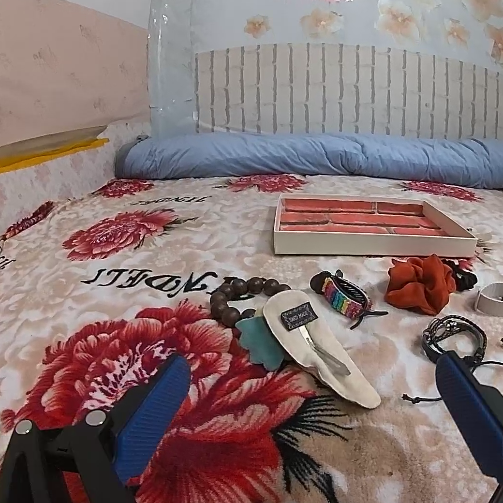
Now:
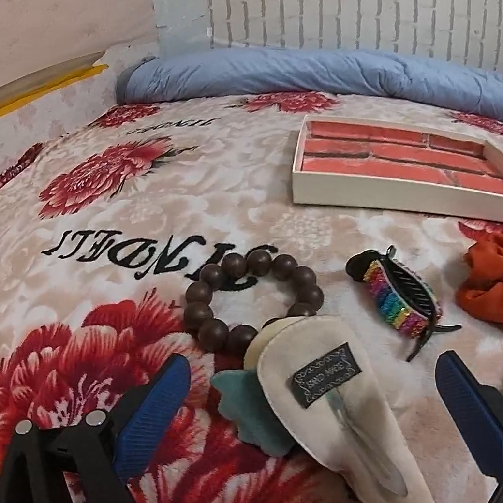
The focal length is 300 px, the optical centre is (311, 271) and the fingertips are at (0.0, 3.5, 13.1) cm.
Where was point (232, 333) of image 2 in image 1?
[243, 314]
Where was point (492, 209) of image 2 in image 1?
[419, 247]
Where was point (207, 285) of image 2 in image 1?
[224, 294]
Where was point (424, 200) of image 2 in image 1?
[367, 246]
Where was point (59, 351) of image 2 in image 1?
[118, 331]
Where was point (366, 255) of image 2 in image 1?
[322, 274]
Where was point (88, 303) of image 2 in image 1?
[137, 306]
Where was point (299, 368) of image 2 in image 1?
[284, 310]
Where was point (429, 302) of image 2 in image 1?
[363, 297]
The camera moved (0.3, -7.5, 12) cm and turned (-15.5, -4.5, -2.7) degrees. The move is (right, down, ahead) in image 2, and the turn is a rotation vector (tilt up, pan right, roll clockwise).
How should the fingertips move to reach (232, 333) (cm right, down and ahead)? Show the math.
Match in image 1: (243, 314)
Lens distortion: small
Without the rotation = (243, 314) rotated by (15.5, 4.5, 2.7) degrees = (268, 230)
Parallax in y = 230 - 333 = -103 px
Pixels from centre = 230 - 271 = -41 px
Depth = (focal length · move down - pixels from centre · move ahead) / parallax = (300 · (-7.5) - (-41) · 12) / (-103) = (-2250 - (-492)) / (-103) = -1758 / (-103) = 17.1 cm
Right of the camera ≈ -4.7 cm
Down from the camera ≈ 3.7 cm
From the fingertips = (right, down, depth) - fingertips = (-4.7, 3.7, 17.1) - (0.0, 3.5, 13.1) = (-4.7, 0.2, 4.0) cm
If I closed now, would that point be between the fingertips? no
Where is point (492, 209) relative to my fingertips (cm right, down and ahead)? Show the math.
Match in image 1: (419, 247)
Lens distortion: too large to triangulate
Depth ≈ 27.9 cm
Right of the camera ≈ 19.8 cm
Down from the camera ≈ -6.8 cm
From the fingertips = (right, down, depth) - fingertips = (19.8, -6.8, 27.9) - (0.0, 3.5, 13.1) = (19.8, -10.3, 14.8) cm
If I closed now, would that point be between the fingertips? no
